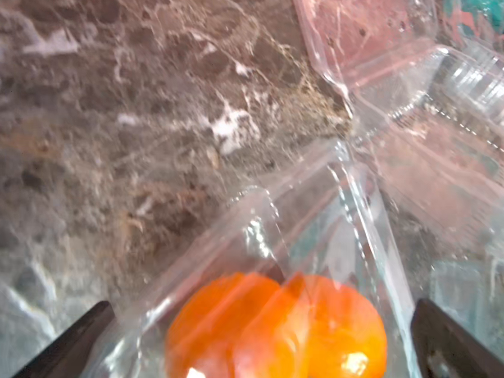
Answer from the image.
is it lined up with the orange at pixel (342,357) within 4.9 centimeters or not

No

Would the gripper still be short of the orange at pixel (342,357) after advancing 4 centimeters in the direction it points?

No

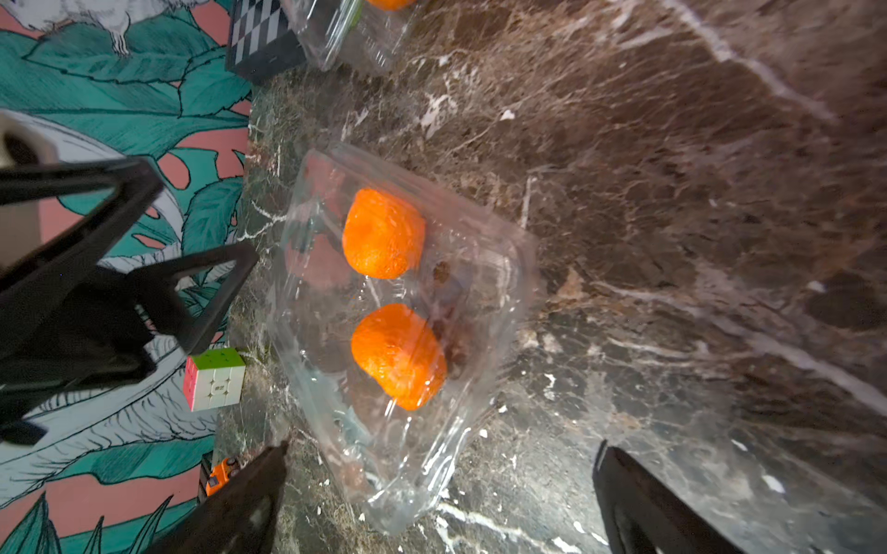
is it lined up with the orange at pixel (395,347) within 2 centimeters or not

No

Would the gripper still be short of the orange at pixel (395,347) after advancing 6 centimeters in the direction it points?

Yes

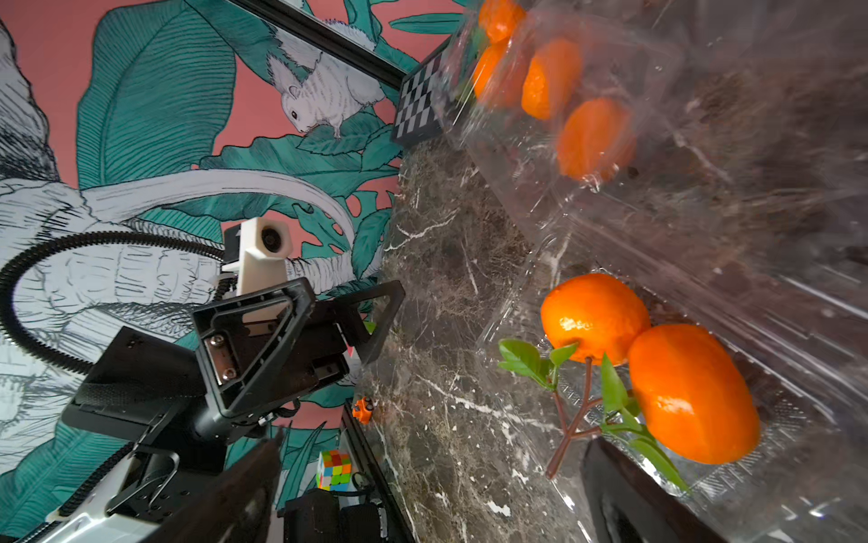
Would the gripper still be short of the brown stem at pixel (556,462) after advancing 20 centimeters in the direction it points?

No

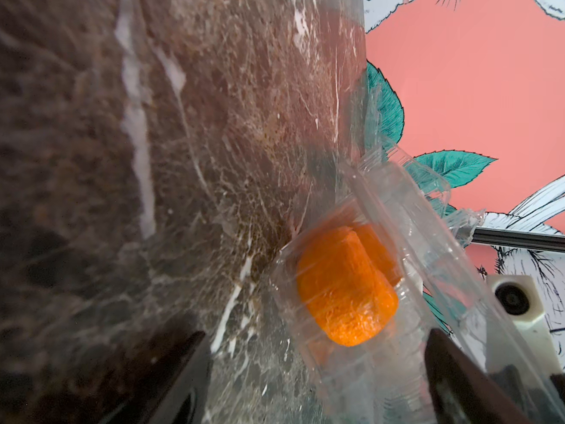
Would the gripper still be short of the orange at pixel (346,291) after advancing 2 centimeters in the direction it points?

Yes

